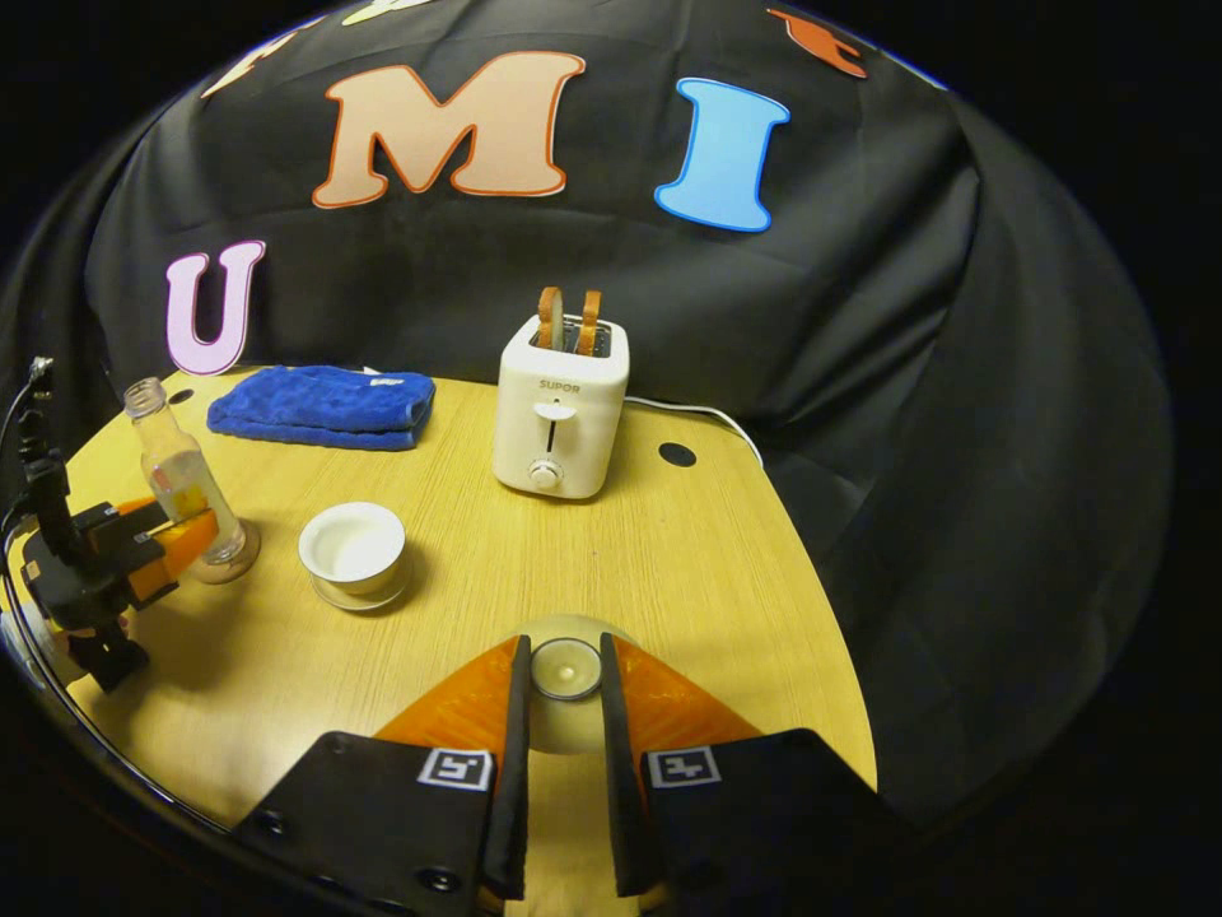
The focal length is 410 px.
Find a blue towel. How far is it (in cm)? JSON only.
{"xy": [321, 405], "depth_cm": 48.8}
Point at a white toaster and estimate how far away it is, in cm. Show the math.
Pixel: (559, 412)
Edge pixels: (497, 403), (621, 412)
Apparent span = sqrt((621 - 497)^2 + (412 - 403)^2) = 124 px
True span ≈ 11.9 cm
Depth = focal length * true span / apparent span = 410 * 11.9 / 124 = 39.3 cm
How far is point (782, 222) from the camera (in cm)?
40.9
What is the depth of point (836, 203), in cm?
36.5
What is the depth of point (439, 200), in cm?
44.2
